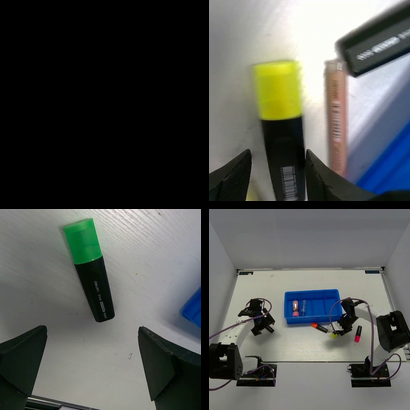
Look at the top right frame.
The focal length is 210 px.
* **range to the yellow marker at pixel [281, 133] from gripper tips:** 26 mm
